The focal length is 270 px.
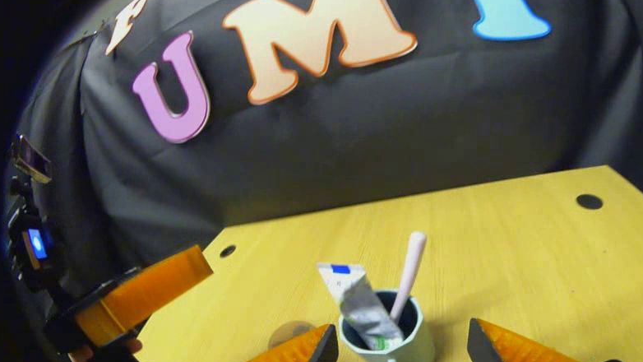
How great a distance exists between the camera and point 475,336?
0.334 ft

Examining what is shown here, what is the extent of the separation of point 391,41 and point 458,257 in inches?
17.83

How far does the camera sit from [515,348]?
0.070 meters

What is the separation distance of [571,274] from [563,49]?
0.510m

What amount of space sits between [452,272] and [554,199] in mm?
242

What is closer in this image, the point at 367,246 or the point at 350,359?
the point at 350,359

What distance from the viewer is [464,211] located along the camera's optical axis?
39.8cm

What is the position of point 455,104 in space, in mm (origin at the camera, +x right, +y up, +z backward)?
(239, 175, -435)

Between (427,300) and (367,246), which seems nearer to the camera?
(427,300)

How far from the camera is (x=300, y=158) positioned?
1.933 feet

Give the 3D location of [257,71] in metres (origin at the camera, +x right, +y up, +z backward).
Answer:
(-0.155, 0.270, -0.524)

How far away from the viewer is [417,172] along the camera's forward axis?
0.518 metres

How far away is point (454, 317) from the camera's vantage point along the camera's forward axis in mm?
222

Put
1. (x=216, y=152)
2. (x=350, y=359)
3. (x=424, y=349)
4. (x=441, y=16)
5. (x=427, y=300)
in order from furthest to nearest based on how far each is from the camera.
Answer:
(x=216, y=152) > (x=441, y=16) > (x=427, y=300) > (x=350, y=359) > (x=424, y=349)

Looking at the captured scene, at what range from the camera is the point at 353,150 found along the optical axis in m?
0.542

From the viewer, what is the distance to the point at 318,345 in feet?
0.357

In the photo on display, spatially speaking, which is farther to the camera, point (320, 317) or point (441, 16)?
point (441, 16)

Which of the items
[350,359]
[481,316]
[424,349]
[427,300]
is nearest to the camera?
[424,349]

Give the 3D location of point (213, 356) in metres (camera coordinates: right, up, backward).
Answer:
(-0.205, -0.295, -0.310)

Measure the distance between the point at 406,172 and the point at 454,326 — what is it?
0.373m

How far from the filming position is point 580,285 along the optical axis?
0.157 meters

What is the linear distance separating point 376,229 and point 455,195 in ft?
0.566

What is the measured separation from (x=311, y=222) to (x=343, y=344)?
14.31 inches
